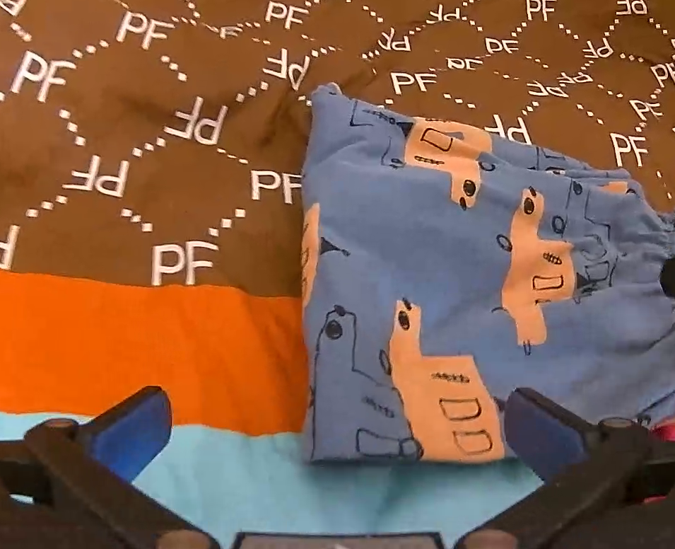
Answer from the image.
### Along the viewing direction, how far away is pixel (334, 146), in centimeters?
I'd say 26.0cm.

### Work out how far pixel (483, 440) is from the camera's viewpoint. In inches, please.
7.1in, roughly.

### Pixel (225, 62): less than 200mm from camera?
no

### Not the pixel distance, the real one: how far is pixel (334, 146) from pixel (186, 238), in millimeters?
Roughly 88mm.

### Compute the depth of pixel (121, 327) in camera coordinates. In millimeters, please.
That's 217mm.

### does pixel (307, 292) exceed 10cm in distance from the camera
yes

